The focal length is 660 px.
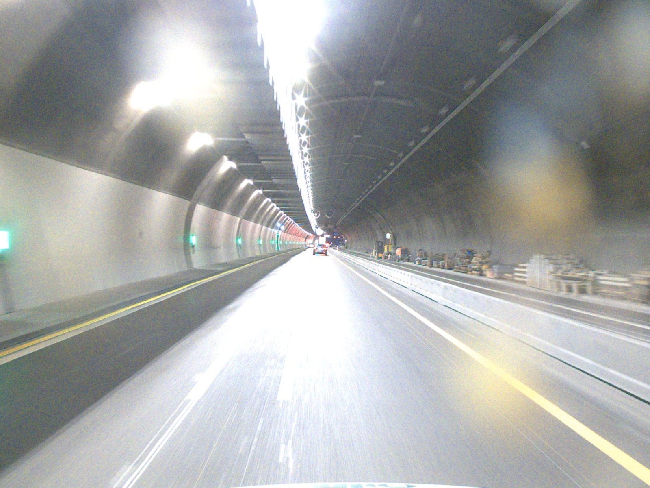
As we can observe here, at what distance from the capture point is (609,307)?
17984mm

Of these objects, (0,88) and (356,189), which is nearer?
(0,88)

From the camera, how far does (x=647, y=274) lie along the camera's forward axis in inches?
743

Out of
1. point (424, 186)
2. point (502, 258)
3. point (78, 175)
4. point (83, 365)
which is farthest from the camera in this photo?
point (424, 186)

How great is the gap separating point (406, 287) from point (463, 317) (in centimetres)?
1025

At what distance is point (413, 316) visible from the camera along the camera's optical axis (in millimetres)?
14047

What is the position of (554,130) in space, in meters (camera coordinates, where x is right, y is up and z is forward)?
(8.53, 4.03, 24.29)

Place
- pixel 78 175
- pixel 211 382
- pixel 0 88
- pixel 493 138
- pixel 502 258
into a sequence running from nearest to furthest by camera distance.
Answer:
pixel 211 382 < pixel 0 88 < pixel 78 175 < pixel 493 138 < pixel 502 258

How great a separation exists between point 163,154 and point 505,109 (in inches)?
517

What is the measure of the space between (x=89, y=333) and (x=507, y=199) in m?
27.9

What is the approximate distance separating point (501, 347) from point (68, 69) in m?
9.28

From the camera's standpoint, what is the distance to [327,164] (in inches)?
2225

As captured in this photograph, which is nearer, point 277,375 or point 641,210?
point 277,375

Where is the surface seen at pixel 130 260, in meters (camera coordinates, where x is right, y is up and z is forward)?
(-6.20, -0.51, 20.97)

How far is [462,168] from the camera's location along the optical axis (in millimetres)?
38421

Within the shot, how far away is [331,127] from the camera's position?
38.2 meters

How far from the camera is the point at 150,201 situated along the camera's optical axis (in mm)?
23037

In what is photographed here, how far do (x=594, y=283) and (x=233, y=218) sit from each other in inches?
1100

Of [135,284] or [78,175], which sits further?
[135,284]

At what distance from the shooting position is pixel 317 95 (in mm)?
28871

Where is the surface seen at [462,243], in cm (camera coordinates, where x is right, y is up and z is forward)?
(1019, 5, 4861)

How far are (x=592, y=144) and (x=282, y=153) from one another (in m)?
12.7

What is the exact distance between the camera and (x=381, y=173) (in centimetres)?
5853
